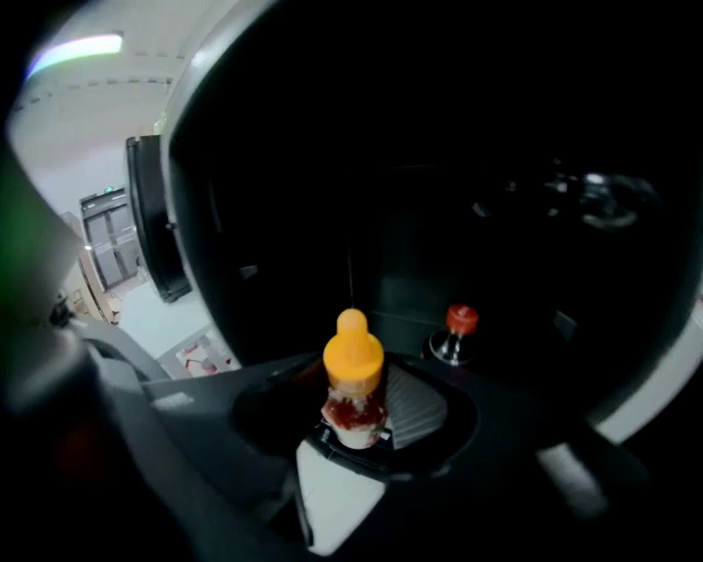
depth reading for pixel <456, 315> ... 14 centimetres.
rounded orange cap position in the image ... <353, 369>
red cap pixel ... <461, 321>
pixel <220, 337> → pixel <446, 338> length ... 26 centimetres.
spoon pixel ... No spoon visible.
